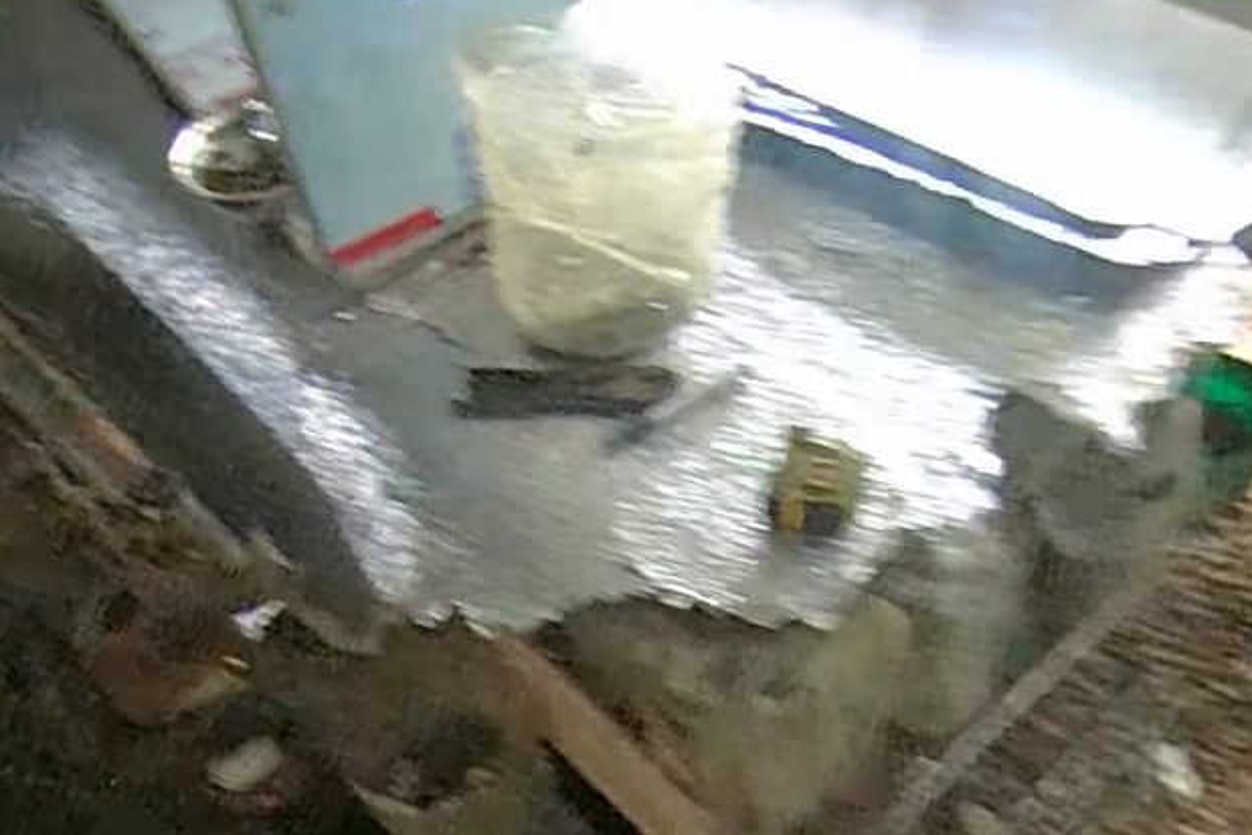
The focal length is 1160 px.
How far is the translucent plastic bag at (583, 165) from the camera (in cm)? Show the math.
Edge pixels: (601, 16), (599, 359)
True size ≈ 25.6 cm
Size in pixels = √((601 − 599)² + (359 − 16)²) = 343 px
Distance = focal length × true size ÷ size in pixels = 1160 × 25.6 ÷ 343 = 86.6 cm
